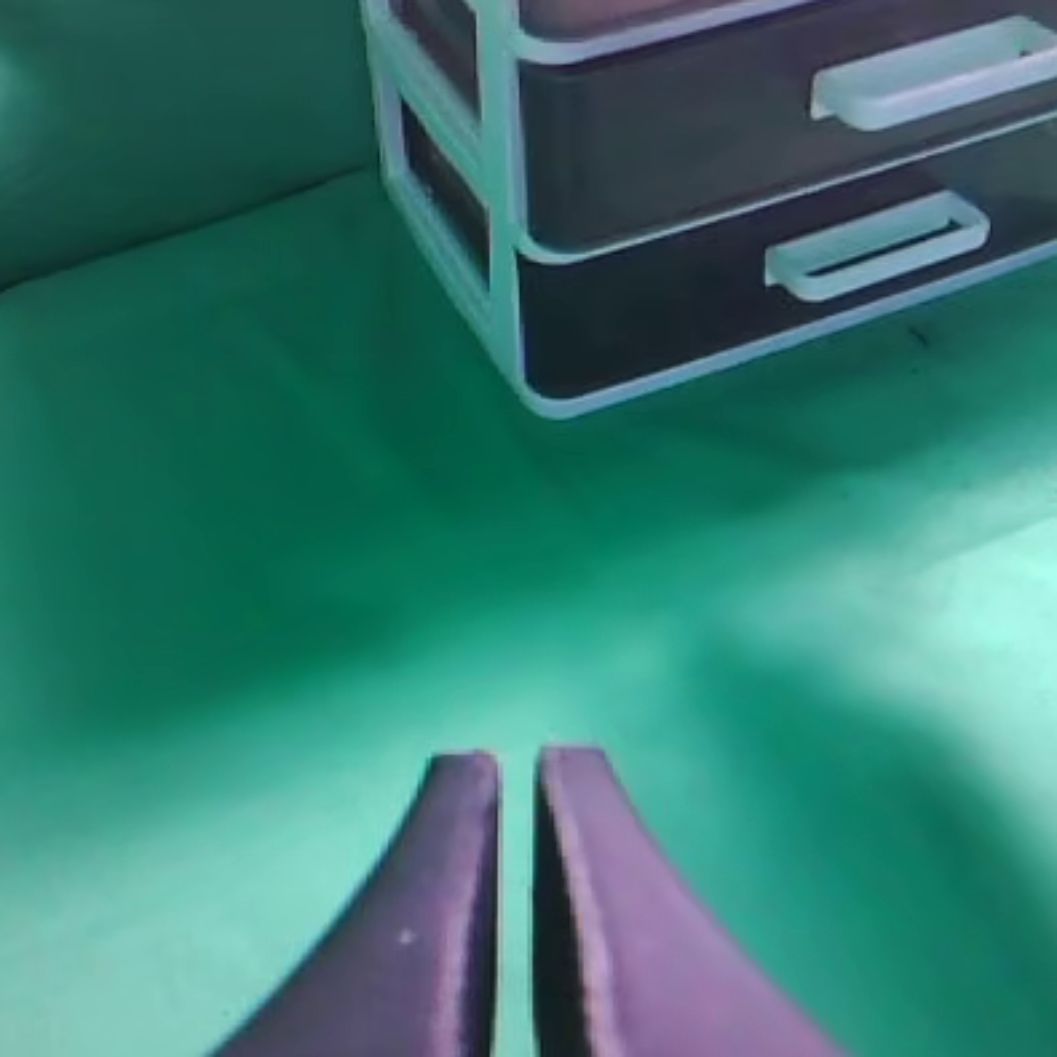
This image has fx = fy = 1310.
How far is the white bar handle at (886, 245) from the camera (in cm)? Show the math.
True span ~ 10.7 cm
Edge pixels: (770, 284), (980, 214)
Span in pixels = sqrt((980 - 770)**2 + (284 - 214)**2) = 221 px
Distance from the camera = focal length * true span / span in pixels = 1310 * 10.7 / 221 = 63.4 cm
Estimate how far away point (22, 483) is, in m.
0.619
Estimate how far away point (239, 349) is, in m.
0.678
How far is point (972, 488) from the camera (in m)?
0.592
